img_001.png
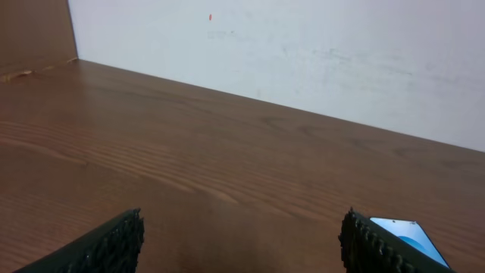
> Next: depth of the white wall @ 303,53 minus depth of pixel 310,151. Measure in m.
0.095 meters
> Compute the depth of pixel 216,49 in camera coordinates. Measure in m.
0.597 meters
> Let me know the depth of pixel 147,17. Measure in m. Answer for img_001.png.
0.591 meters
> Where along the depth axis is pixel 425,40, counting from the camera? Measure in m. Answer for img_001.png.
0.502 meters
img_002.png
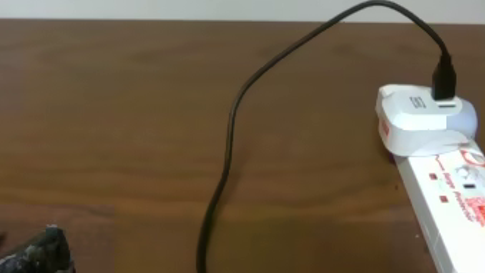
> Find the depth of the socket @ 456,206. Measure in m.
0.290 meters
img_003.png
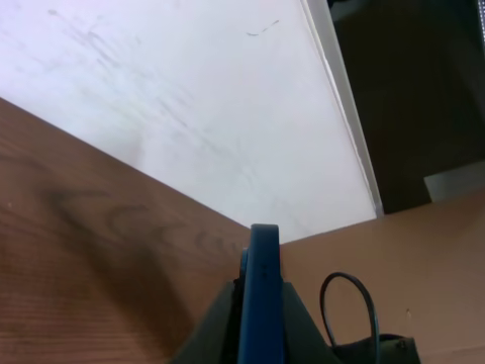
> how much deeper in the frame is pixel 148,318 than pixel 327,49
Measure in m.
0.106 meters
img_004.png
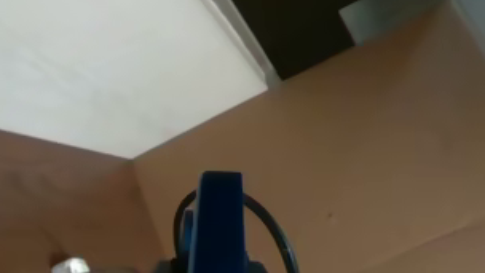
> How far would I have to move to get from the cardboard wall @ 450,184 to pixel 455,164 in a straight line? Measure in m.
0.037 meters
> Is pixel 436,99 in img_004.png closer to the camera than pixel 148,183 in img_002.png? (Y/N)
N
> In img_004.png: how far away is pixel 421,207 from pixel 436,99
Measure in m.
0.205 meters
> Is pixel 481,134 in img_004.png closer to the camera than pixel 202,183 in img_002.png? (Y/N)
N
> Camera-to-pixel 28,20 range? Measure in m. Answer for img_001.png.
0.533 meters
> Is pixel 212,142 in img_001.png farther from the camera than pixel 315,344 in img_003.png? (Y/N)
Y
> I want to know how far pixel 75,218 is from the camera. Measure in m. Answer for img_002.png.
0.338 meters
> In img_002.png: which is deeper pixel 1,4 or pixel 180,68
Pixel 1,4
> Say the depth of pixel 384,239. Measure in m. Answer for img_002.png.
0.307 meters
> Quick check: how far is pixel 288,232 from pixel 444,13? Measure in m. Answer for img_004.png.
0.538 meters
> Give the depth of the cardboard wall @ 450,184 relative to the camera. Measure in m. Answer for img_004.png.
0.984 meters
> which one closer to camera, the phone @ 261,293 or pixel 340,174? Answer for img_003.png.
The phone @ 261,293
